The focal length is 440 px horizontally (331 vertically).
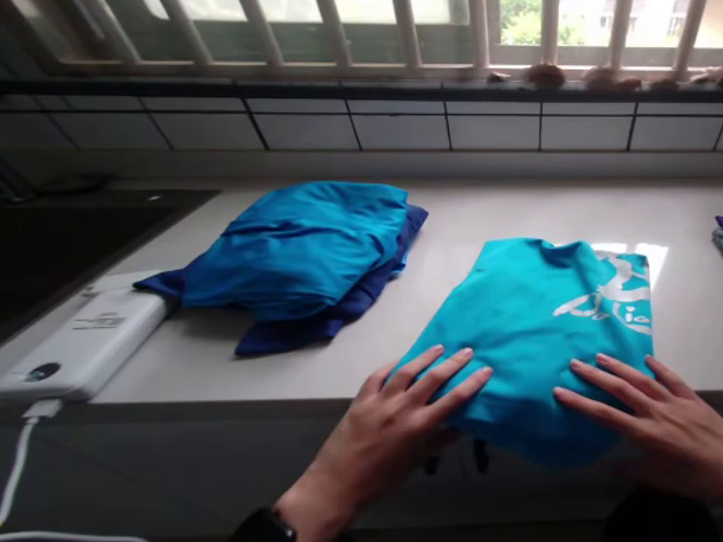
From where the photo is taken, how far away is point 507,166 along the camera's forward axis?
28.20 inches

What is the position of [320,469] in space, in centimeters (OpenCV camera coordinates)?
(-2.3, 18.7, 35.7)

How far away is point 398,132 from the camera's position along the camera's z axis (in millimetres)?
726

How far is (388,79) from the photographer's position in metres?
0.666

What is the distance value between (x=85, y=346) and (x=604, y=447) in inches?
17.96

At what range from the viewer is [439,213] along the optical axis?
66.8cm

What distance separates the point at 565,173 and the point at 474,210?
0.663 ft

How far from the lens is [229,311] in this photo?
0.542 metres

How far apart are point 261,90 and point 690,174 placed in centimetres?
70.5

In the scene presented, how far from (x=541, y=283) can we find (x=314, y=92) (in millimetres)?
526

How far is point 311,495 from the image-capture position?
34.2cm

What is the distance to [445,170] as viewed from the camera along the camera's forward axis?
76.0 cm

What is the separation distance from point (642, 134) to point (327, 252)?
543mm

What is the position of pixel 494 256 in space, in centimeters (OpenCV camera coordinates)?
(14.6, -2.1, 48.7)

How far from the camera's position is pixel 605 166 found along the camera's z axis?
657 millimetres

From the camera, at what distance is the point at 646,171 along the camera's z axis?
2.092 feet

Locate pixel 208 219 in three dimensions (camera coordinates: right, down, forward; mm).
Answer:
(-193, -97, 732)
